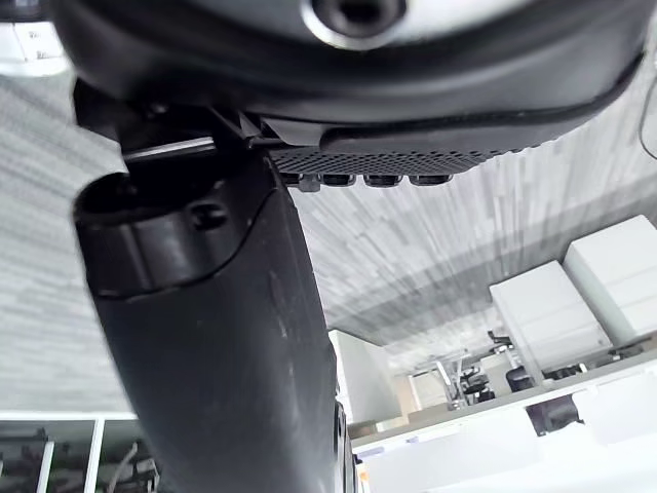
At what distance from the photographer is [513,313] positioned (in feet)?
5.895

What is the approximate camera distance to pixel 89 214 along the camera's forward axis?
4.7cm

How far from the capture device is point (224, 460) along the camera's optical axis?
6.1 centimetres

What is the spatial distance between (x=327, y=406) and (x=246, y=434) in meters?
0.025

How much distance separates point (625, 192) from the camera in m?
1.403

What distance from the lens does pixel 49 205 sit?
788 mm

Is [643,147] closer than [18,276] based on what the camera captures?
No

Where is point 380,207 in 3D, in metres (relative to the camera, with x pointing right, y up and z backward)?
(0.156, 0.155, -1.099)

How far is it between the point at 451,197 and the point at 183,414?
1.191 meters

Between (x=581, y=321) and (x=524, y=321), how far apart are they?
10.20 inches

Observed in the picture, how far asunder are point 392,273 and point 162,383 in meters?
1.507

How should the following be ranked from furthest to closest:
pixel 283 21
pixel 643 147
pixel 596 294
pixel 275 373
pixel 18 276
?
pixel 596 294 > pixel 643 147 > pixel 18 276 > pixel 275 373 > pixel 283 21

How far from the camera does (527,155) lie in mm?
1049

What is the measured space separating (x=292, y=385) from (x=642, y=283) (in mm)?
1954

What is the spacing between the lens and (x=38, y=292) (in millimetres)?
1040

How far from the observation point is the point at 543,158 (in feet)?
3.540

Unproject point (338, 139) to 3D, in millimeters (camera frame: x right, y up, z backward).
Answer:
(0, 23, -63)

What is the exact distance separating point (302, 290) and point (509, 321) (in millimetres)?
2030

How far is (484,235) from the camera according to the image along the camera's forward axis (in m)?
1.416

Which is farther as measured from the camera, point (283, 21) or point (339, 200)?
point (339, 200)

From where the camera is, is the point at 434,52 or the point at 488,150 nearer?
the point at 434,52

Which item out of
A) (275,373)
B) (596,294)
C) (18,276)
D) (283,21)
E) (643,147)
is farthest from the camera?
(596,294)

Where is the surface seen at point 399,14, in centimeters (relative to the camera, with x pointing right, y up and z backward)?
(0.8, 3.1, -4.1)
